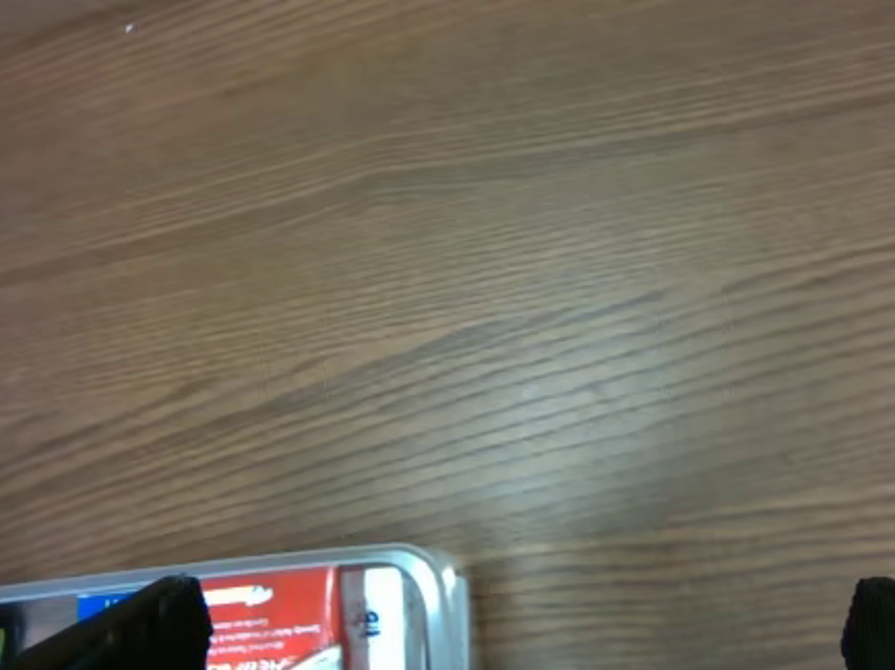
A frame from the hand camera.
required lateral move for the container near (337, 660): left
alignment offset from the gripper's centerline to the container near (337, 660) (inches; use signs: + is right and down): (-3.0, 6.2)
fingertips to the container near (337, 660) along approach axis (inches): 5.2
